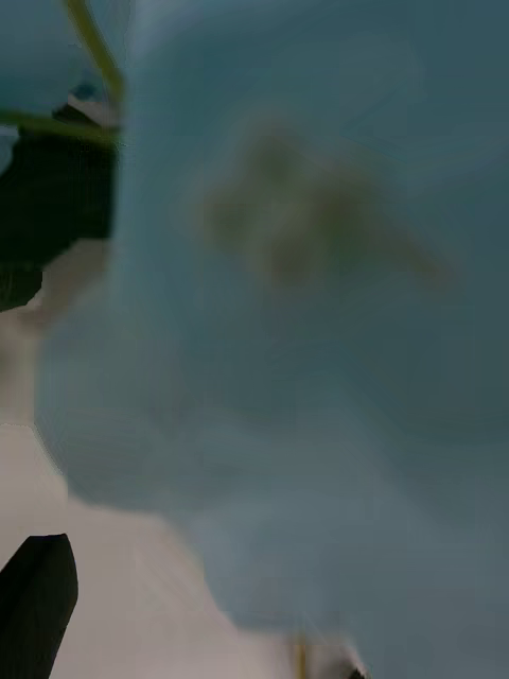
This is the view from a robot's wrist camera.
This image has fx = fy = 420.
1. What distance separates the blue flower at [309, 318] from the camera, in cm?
11
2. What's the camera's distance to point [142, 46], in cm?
10
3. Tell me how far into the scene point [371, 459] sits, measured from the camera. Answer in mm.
129
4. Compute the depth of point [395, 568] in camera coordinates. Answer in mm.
137
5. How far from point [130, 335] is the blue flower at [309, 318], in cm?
5
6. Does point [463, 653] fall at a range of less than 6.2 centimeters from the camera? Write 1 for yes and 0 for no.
0
